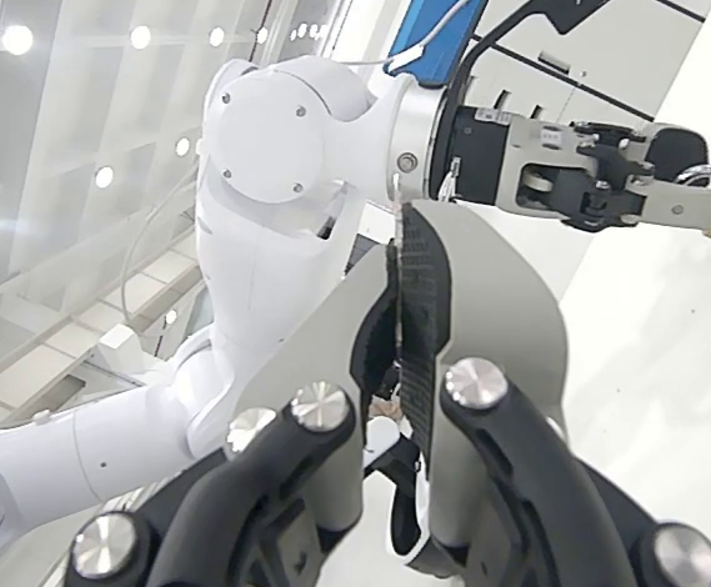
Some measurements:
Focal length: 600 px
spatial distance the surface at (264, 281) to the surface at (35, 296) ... 5.22 m
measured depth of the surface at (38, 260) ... 4.81 m
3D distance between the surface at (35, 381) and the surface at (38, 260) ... 0.97 m
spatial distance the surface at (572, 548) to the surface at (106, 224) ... 5.85 m
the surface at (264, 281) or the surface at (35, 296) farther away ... the surface at (35, 296)
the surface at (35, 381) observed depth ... 4.83 m
